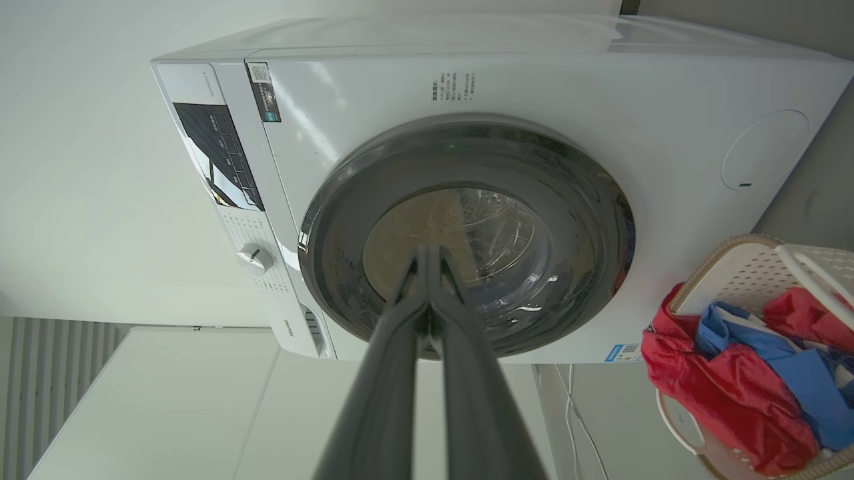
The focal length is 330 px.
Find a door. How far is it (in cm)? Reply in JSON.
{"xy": [600, 220], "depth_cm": 42.2}
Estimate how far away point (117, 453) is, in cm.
124.7
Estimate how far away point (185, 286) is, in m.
1.507
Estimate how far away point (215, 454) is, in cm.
125.2
